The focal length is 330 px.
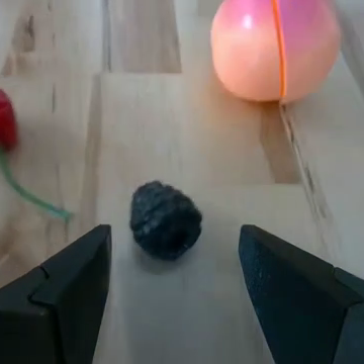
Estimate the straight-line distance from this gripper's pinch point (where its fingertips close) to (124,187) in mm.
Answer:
31

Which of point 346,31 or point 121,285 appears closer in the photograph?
point 121,285

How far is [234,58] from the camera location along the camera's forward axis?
0.438 ft

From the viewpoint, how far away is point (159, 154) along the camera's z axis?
0.434ft

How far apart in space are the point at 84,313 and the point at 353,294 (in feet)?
0.19

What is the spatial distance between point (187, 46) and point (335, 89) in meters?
0.07

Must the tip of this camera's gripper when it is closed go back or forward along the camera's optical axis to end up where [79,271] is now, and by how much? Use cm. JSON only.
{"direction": "back", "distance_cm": 3.9}

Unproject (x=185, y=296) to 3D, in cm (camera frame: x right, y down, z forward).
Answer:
(0.1, 3.7, 10.4)

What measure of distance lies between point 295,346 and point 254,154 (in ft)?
0.26

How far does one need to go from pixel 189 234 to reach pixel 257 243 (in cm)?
2.1

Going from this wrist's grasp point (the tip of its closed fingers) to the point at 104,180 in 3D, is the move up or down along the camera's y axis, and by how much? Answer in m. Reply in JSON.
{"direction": "up", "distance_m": 0.021}

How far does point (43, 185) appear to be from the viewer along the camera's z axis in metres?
0.12

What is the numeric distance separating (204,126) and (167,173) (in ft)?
0.10

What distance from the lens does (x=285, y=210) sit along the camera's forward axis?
12.6 cm

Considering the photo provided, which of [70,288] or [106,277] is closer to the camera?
[70,288]

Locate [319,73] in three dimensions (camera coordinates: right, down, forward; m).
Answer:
(0.054, -0.043, 0.135)

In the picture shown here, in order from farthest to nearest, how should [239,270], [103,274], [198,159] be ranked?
1. [198,159]
2. [239,270]
3. [103,274]

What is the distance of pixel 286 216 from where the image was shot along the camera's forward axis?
12.4 cm

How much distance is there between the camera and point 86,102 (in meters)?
0.14

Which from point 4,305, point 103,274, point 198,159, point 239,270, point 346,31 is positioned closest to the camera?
point 4,305

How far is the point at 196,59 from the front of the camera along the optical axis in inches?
6.51

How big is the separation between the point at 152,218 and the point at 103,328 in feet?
0.12

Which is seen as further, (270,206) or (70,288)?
(270,206)

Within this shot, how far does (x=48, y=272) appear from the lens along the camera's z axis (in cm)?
6.9

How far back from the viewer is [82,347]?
7.4cm

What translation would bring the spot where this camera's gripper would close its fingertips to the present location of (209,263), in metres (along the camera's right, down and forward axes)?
(0.009, 0.007, 0.001)

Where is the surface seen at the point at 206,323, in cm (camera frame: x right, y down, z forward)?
(0.7, 4.3, 10.1)
